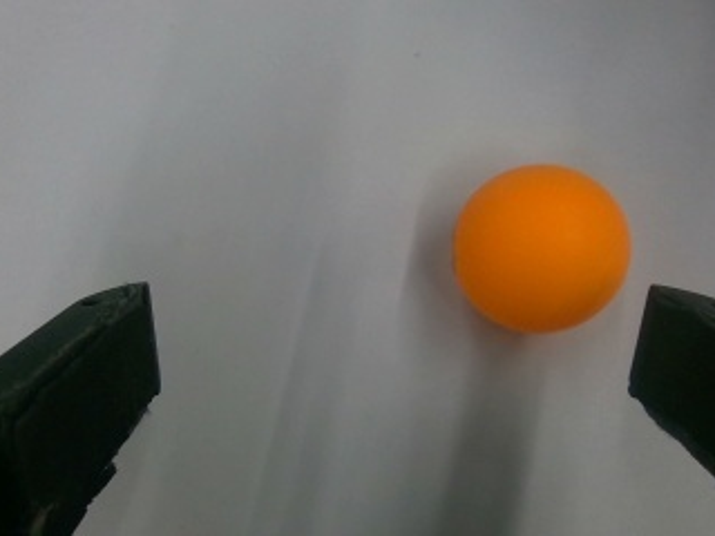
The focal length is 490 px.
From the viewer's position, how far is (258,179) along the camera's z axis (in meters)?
0.153

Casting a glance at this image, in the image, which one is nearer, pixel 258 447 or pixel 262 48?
pixel 258 447

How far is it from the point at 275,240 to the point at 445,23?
8.9 cm

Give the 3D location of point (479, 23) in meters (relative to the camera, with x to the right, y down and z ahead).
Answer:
(0.039, -0.079, 0.156)

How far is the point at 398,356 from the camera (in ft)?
0.452

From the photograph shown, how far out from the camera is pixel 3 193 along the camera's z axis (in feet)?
0.533

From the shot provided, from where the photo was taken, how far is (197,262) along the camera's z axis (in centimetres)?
15.0

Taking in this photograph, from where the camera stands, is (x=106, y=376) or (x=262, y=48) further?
(x=262, y=48)

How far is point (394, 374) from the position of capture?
0.137m

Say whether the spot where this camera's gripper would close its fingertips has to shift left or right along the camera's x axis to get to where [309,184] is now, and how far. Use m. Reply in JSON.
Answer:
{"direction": "left", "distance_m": 0.023}

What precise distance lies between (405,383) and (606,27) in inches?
4.93

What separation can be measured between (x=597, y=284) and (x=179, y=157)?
128mm

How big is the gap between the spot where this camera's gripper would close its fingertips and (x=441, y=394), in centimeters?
3.8

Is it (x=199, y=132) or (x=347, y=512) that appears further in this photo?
(x=199, y=132)

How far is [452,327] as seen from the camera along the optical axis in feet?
0.453

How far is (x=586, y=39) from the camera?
15.1 cm

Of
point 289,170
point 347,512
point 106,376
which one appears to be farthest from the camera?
point 289,170

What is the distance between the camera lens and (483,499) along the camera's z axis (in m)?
0.128

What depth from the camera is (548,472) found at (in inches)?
5.04

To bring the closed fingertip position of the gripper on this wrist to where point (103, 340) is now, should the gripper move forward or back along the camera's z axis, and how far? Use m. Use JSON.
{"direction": "back", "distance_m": 0.043}

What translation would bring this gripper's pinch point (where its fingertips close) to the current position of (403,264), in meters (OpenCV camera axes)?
(0.005, -0.009, 0.029)

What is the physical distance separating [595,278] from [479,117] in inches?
2.69

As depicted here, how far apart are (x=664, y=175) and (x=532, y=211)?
0.065 meters

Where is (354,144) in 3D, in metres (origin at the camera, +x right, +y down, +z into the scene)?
(-0.001, -0.039, 0.152)

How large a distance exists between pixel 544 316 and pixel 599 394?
0.041 metres

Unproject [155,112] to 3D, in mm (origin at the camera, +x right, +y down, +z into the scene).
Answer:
(-68, -52, 162)

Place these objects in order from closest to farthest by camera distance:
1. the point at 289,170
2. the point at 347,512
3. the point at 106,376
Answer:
the point at 106,376 → the point at 347,512 → the point at 289,170
